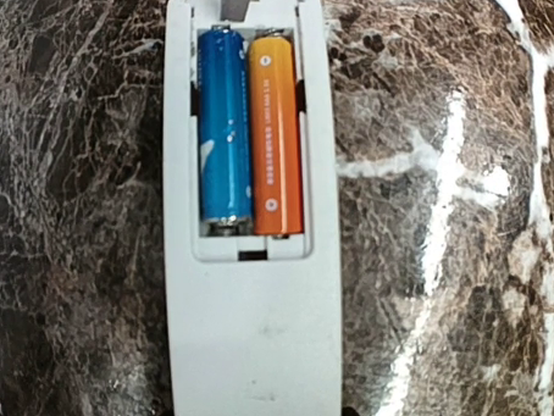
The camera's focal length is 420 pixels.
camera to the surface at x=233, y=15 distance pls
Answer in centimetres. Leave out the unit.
8.5

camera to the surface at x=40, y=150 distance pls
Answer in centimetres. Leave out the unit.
10.2

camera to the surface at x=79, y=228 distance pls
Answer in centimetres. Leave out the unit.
10.1

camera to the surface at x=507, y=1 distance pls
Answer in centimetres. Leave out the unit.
11.0

